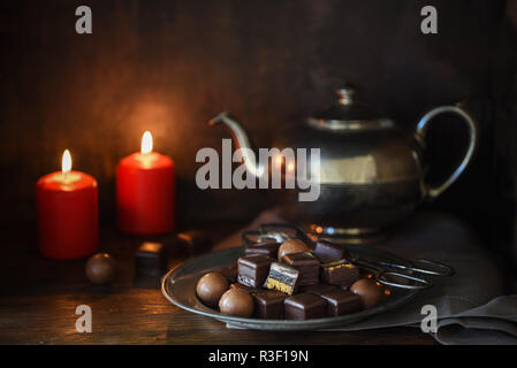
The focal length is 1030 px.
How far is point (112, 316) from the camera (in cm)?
82.5
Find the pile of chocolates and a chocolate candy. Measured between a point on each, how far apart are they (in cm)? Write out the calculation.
Pile of chocolates: at (290, 283), depth ≈ 79.8 cm
Chocolate candy: at (341, 303), depth ≈ 78.1 cm
Difference across the image ≈ 4.0 cm
Depth difference = 79.8 - 78.1 = 1.7 cm
Straight-line distance = √(difference across the image² + depth difference²) = √(4.0² + 1.7²) = 4.3 cm
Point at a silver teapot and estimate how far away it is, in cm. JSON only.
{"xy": [362, 167], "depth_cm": 93.2}
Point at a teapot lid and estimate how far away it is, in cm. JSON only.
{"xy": [348, 114], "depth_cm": 95.4}
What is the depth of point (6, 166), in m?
1.052
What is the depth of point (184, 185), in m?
1.088
